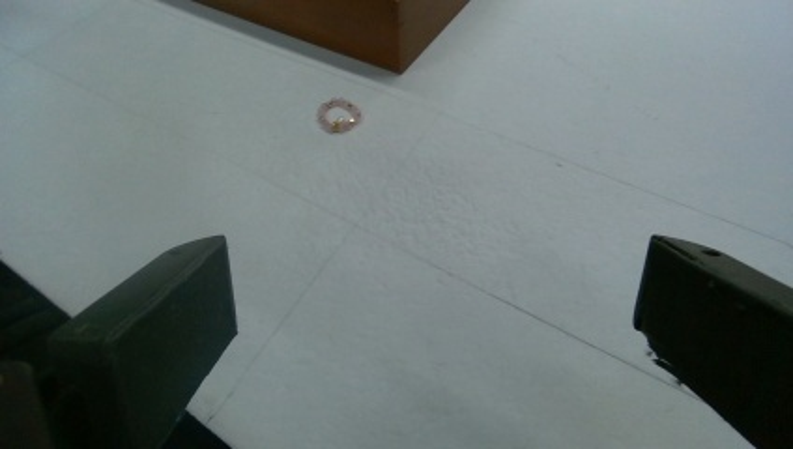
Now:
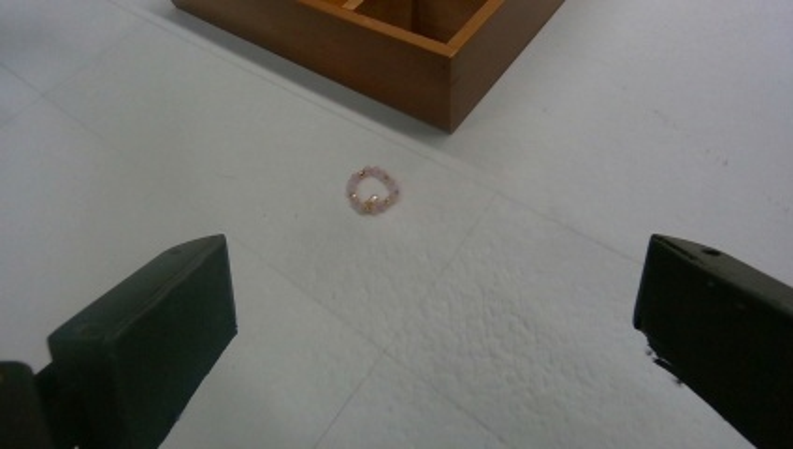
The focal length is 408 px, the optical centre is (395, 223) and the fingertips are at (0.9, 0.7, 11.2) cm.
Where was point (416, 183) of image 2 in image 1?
[374, 109]
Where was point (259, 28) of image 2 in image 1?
out of view
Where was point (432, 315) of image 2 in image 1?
[392, 197]
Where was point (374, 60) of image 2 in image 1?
[336, 13]
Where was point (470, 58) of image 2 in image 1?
[415, 6]
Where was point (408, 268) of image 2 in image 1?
[371, 167]
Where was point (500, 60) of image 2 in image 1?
[438, 17]
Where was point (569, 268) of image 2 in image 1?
[497, 160]
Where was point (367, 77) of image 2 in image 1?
[330, 31]
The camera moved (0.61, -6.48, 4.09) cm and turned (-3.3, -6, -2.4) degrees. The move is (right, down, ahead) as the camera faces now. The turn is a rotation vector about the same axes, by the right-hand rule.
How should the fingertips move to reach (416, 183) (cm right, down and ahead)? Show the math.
Match in image 1: (374, 109)
Lens distortion: small
With the camera's turn undone = (374, 109) rotated by (3.3, 6, 2.4) degrees = (422, 83)
Parallax in y = 83 - 183 = -100 px
Pixels from centre = 83 - 223 = -140 px
Depth = (focal length × move down - pixels from centre × move ahead) / parallax = (408 × (-6.48) - (-140) × 4.09) / (-100) = (-2643.84 - (-572.6)) / (-100) = -2071.24 / (-100) = 20.7 cm
Right of the camera = (x - centre x) × depth / focal length = (416 - 395) × 20.7 / 408 = 1.1 cm
Down from the camera = (y - centre y) × depth / focal length = (183 - 223) × 20.7 / 408 = -2.0 cm
From the fingertips = (right, down, depth) - fingertips = (1.1, -2.0, 20.7) - (0.9, 0.7, 11.2) = (0.2, -2.7, 9.5) cm
Between the fingers? no
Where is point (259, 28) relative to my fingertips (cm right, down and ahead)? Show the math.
Match in image 1: out of view, so can't triangulate
Depth by eye ≈ 26.0 cm
Right of the camera ≈ -8.8 cm
Down from the camera ≈ -12.5 cm
From the fingertips = (right, down, depth) - fingertips = (-8.8, -12.5, 26.0) - (0.9, 0.7, 11.2) = (-9.7, -13.2, 14.8) cm
Between the fingers? no
